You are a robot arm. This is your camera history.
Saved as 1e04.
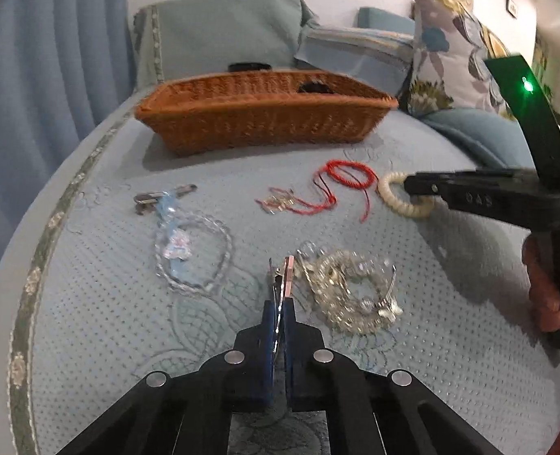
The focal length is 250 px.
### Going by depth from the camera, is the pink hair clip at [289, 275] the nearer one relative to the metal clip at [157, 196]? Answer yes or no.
yes

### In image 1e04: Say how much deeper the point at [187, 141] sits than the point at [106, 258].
0.082 meters

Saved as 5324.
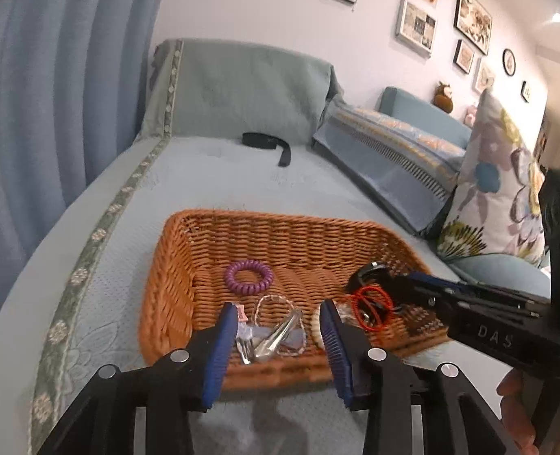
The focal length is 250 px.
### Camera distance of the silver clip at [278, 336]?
0.191 meters

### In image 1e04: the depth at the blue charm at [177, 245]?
0.161 meters

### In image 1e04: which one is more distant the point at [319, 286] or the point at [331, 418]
the point at [319, 286]

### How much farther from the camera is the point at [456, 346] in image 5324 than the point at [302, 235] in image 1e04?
0.069 meters

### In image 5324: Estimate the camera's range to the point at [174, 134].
0.902 meters

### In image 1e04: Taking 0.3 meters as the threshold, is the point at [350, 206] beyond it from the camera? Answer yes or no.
no

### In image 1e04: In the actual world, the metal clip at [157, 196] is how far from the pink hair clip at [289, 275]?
0.134 meters

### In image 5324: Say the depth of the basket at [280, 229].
0.291 meters

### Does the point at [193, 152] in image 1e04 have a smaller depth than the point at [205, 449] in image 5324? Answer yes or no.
no

